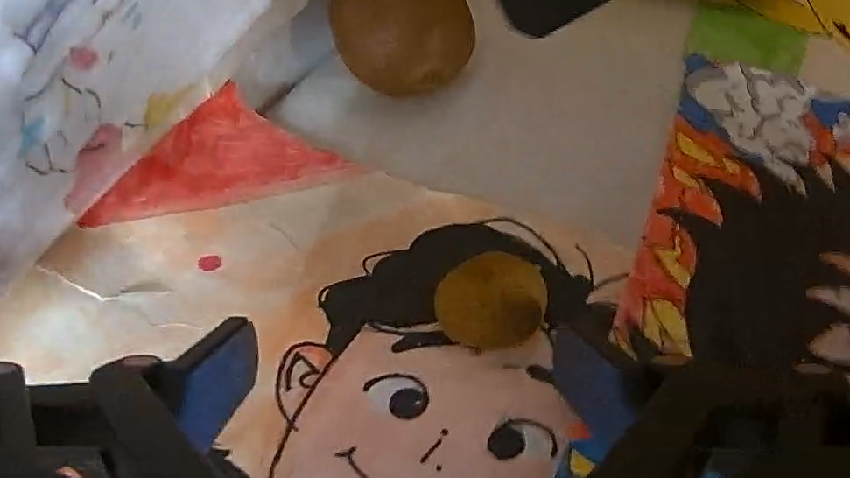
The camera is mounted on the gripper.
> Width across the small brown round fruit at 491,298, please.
3.0 cm
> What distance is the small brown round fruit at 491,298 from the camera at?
16.4 cm
